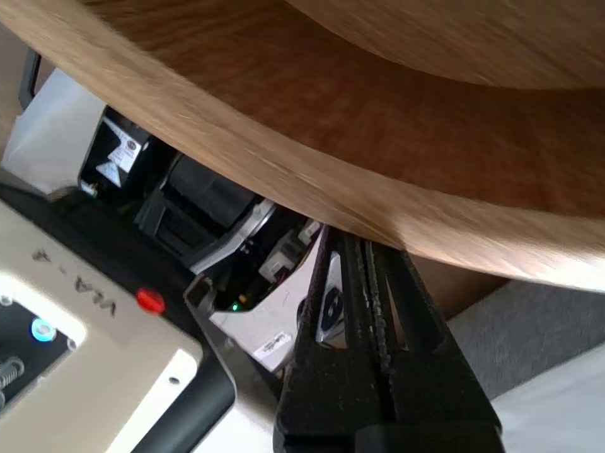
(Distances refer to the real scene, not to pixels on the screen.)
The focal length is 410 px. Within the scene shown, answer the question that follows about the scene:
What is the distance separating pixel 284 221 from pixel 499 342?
1.169 ft

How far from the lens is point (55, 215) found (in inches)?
11.72

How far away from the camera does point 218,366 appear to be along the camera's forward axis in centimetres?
28.9

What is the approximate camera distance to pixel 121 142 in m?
0.58

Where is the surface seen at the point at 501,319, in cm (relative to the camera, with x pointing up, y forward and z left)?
(-13.8, 58.3, -29.2)

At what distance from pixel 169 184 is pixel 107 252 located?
316 millimetres

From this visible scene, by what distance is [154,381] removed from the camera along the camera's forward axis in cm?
23.1

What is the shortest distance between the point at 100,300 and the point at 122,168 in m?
0.41

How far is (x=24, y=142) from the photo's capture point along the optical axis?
58.0 centimetres

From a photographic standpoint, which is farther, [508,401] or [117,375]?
[508,401]

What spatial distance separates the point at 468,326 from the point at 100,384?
0.58 m

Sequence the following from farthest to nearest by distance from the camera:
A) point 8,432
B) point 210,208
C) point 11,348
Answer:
point 210,208 → point 11,348 → point 8,432

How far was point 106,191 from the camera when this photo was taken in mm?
649

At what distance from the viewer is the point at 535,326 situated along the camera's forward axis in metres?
0.51

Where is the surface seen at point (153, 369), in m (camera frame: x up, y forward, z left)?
(-0.084, 0.239, 0.087)

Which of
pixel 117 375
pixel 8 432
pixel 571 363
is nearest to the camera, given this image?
pixel 8 432

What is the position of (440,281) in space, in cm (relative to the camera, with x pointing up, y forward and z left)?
(-11.2, 81.1, -27.8)

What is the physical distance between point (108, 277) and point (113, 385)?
3.72 inches

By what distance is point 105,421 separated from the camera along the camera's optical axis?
7.41 inches

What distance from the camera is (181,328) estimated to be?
29.1 cm

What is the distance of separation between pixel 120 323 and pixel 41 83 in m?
0.48

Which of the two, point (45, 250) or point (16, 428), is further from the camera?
point (45, 250)

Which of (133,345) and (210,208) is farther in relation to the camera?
(210,208)
